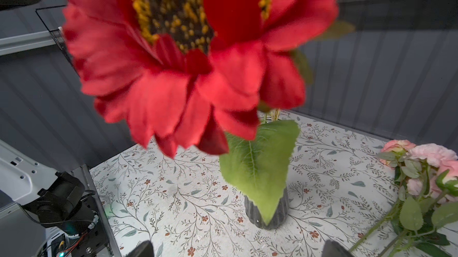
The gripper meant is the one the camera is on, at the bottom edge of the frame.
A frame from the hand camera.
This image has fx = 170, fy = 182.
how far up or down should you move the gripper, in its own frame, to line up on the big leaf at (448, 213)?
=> 11.9 cm down
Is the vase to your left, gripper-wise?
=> Nope
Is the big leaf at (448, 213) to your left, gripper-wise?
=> Nope
